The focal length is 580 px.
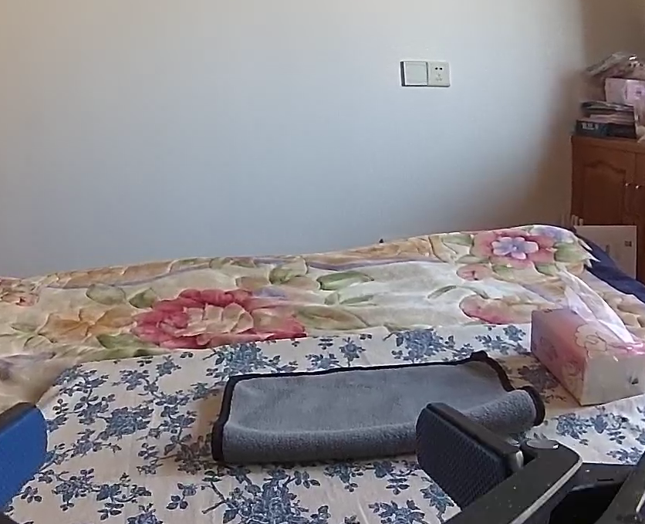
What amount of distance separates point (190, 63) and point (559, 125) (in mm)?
1293

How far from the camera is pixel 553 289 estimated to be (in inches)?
37.44

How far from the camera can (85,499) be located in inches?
15.43

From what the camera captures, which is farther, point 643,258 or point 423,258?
point 643,258

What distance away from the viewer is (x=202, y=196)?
179.0 centimetres

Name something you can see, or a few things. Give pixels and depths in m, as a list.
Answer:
- pink tissue box [592, 363]: 0.516 m
- blue-flowered white cloth [153, 482]: 0.419 m
- flowered bedspread [214, 305]: 0.919 m

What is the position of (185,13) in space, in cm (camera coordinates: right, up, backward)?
(-40.5, 77.9, -164.0)

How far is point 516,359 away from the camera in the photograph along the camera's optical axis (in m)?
0.653

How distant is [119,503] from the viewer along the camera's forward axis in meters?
0.391

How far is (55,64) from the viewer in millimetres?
1604

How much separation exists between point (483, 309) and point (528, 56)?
134.9cm

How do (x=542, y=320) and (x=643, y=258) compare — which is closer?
(x=542, y=320)

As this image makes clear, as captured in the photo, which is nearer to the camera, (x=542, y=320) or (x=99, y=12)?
(x=542, y=320)

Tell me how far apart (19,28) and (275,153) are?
3.067 feet

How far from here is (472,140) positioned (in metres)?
1.885

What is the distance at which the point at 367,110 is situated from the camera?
1.810 metres

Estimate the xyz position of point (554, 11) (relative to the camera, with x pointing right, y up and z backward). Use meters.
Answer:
(0.863, 0.891, -1.818)

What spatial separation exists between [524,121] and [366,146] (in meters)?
0.585
